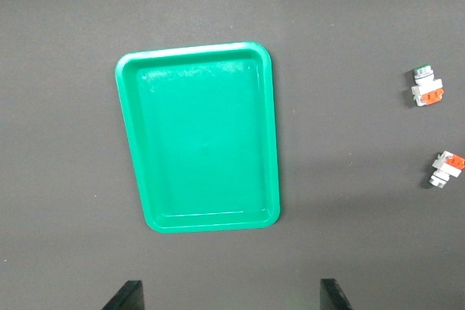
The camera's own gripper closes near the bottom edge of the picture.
What distance along the pointing axis separates the jaws from the green tray at (x=199, y=135)? Use a full sentence.
=> Only counting the approach direction, the green tray at (x=199, y=135) is forward of the fingertip plane by 409 millimetres.
By how much, and which way, is the green tray at (x=199, y=135) off to the side of the gripper? Use a full sentence.
=> Measured left/right from the fingertips, the green tray at (x=199, y=135) sits 88 millimetres left.
